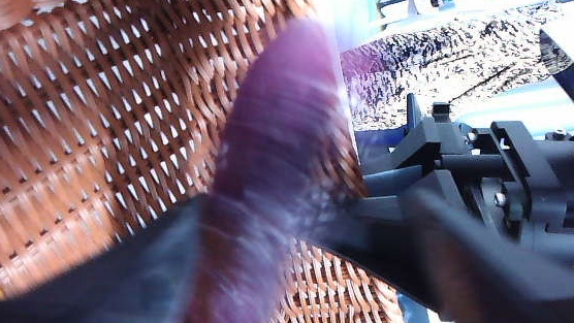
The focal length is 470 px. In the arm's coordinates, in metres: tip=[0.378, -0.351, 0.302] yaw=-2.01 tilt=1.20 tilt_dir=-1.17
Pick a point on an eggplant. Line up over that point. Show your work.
Eggplant: at (269, 174)
Spot straight below the gripper: (31, 243)
Gap right in the picture ≈ 0.000 m
Gap up in the picture ≈ 0.012 m
Picture right, in the arm's axes = (cos(yaw), sin(yaw)) = (cos(-2.01), sin(-2.01)) = (-0.425, -0.905)
Picture up, in the arm's axes = (-sin(yaw), cos(yaw)) = (0.905, -0.425)
Move = gap right × picture right + gap up × picture up = 0.000 × (-0.425, -0.905) + 0.012 × (0.905, -0.425) = (0.011, -0.005) m
Goal = tip + move = (0.378, -0.351) + (0.011, -0.005) = (0.389, -0.356) m
Distance to move = √(0.011² + (-0.005)²) = 0.012 m
Lined up already (within 0.02 m)? 0.012 < 0.02, so yes
